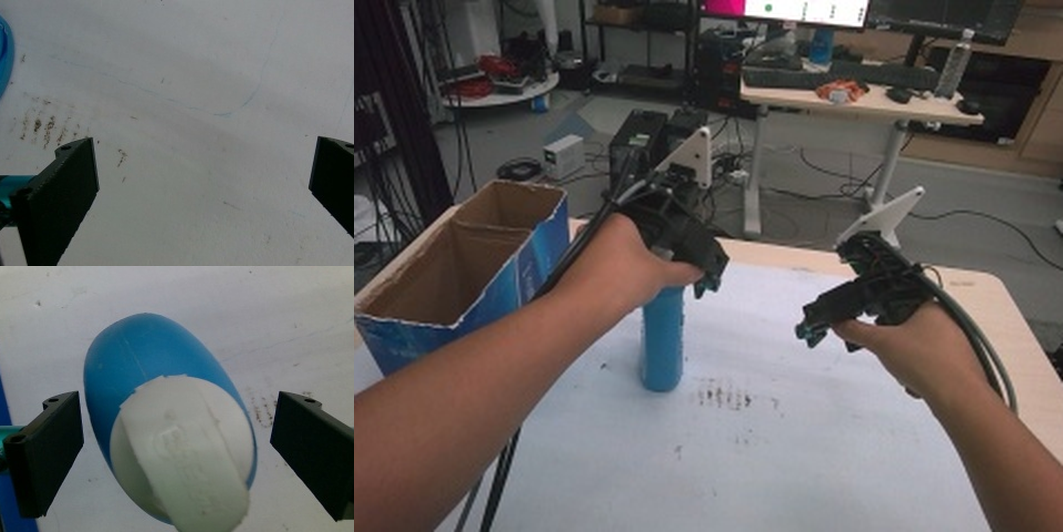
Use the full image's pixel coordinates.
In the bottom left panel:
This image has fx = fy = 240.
Prompt: Identify whichever of the white cap at (183, 451) and the point at (91, 458) lies farther from the camera.
Response: point at (91, 458)

Prompt: is the camera less than 140 mm away from the point at (350, 280)
Response: no

Prompt: Need depth of the point at (336, 352) from the camera. In millimeters, please. Digits only.
Response: 256

Prompt: Find the depth of the point at (179, 317). In millimeters, please. Digits only.
Response: 246

Prompt: From where this photo was taken, how far away is the point at (271, 494), in millimeters? Digits only.
Response: 250

Prompt: Could you estimate how far the point at (231, 336) is from the camera, in millimeters? Digits only.
Response: 249

Prompt: the depth at the point at (299, 507), in millimeters? Digits only.
Response: 251

